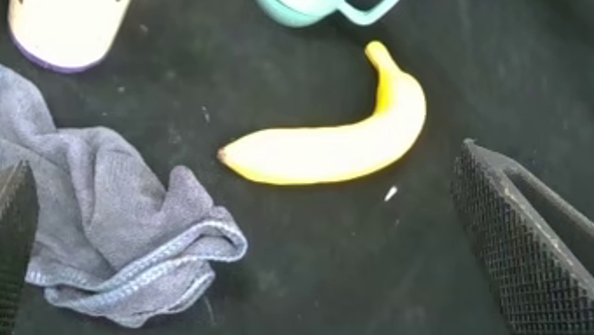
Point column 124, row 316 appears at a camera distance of 26.3cm.
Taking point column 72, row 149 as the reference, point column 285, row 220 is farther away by 10.2cm.
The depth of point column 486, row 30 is 57.2cm.
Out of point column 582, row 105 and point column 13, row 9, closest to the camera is point column 13, row 9.
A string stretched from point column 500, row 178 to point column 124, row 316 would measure 20.3cm.
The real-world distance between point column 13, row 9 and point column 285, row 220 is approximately 20.3cm.
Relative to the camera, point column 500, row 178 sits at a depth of 11.6cm.
